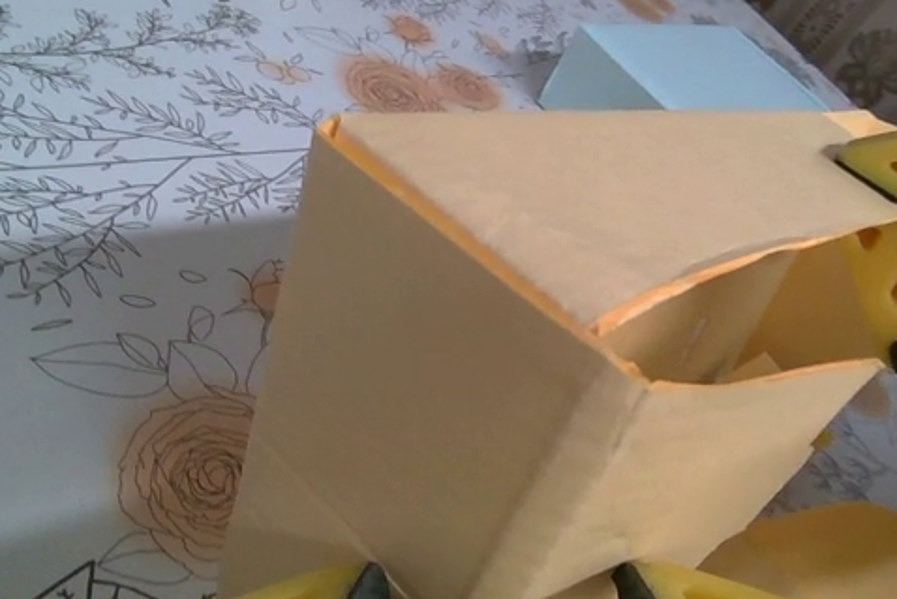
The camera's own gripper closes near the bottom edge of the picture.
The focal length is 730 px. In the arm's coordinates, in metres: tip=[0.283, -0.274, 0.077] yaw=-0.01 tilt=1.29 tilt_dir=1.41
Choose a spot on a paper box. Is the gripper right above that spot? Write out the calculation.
Paper box: pixel (571, 335)
Where the gripper would land: (502, 595)
Error right in the picture ≈ -0.016 m, after correcting for the viewing angle (in raw pixels, the point is right of the landing spot)
Error up in the picture ≈ 0.002 m
Picture right, in the arm's axes = (cos(yaw), sin(yaw)) = (cos(-0.01), sin(-0.01)) = (1.000, -0.010)
Picture up, in the arm's axes = (-sin(yaw), cos(yaw)) = (0.010, 1.000)
Move = error right × picture right + error up × picture up = -0.016 × (1.000, -0.010) + 0.002 × (0.010, 1.000) = (-0.016, 0.002) m
New position = tip + move = (0.283, -0.274) + (-0.016, 0.002) = (0.267, -0.272) m
Distance to move = √((-0.016)² + 0.002²) = 0.016 m
Lined up (within 0.02 m)? 0.016 < 0.02, so yes
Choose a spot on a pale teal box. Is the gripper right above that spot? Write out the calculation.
Pale teal box: pixel (622, 64)
Where the gripper would land: (502, 595)
Error right in the picture ≈ 0.065 m
Error up in the picture ≈ 0.242 m
Picture right, in the arm's axes = (cos(yaw), sin(yaw)) = (cos(-0.01), sin(-0.01)) = (1.000, -0.010)
Picture up, in the arm's axes = (-sin(yaw), cos(yaw)) = (0.010, 1.000)
Move = error right × picture right + error up × picture up = 0.065 × (1.000, -0.010) + 0.242 × (0.010, 1.000) = (0.067, 0.241) m
New position = tip + move = (0.283, -0.274) + (0.067, 0.241) = (0.350, -0.033) m
Distance to move = √(0.067² + 0.241²) = 0.250 m
Lined up (within 0.02 m)? 0.250 ≥ 0.02, so no
